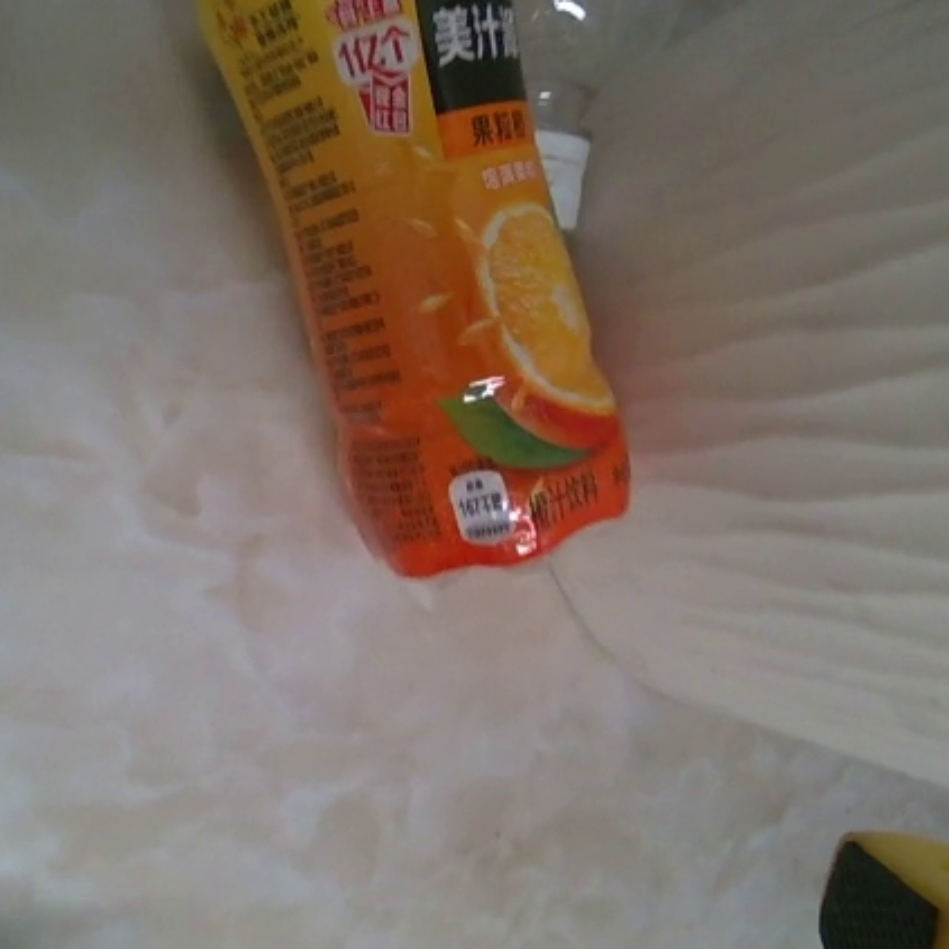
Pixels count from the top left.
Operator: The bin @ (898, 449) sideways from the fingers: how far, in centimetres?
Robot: right by 8.9cm
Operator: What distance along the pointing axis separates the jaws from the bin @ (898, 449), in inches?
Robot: 3.1in
